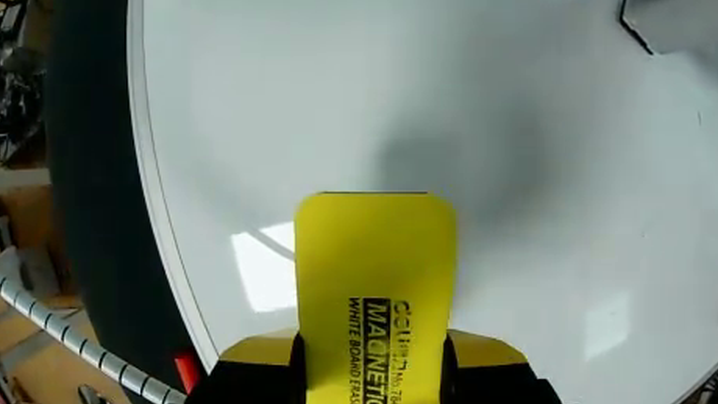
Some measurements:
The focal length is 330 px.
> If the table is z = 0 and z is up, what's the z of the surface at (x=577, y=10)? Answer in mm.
0 mm
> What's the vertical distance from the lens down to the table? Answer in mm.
185 mm
